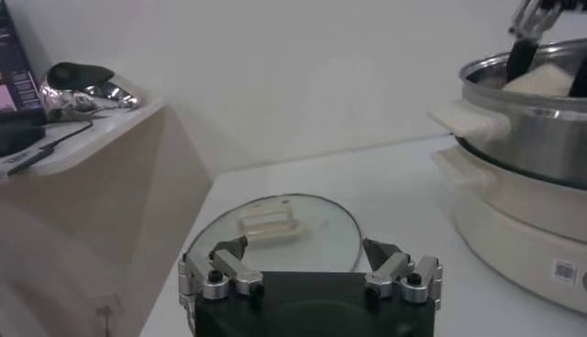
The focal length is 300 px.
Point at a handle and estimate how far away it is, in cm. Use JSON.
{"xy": [480, 125], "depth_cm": 27.6}
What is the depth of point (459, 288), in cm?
35.0
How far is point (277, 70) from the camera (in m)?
0.644
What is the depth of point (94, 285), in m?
0.946
